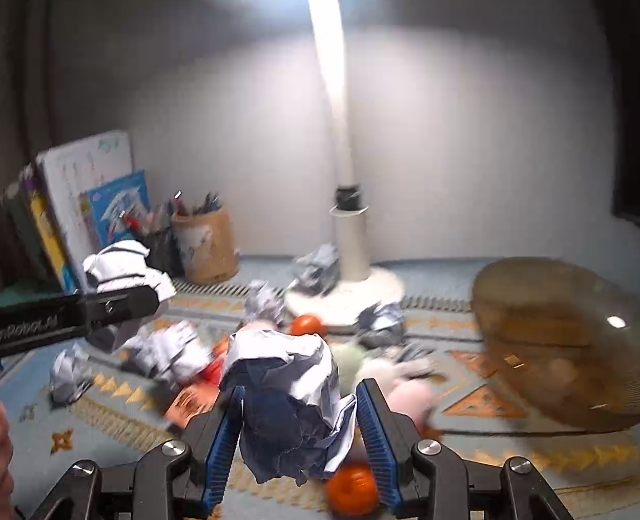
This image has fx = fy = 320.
Point <481, 480> is it farther from camera than point <70, 156>?
no
Compare point <315, 262> with point <158, 152>: which one is closer to the camera?
In the depth comparison of point <315, 262> and point <158, 152>, the closer one is point <315, 262>.
How long would a straight line from point <407, 148> to point <315, 262> be? Give it in cm. No need to be exact.
Straight-line distance, point <407, 148> to point <315, 262>: 22 centimeters.
how far between point <70, 156> and point <425, 393>
Give it in cm. No need to be exact.
Between point <70, 156> and point <425, 393>, the distance is 61 centimeters.
What's the distance from my viewpoint to point <425, 393>? Give it in cm. No need to be exact.
Measured from the camera, point <425, 393> is 22 centimeters away.
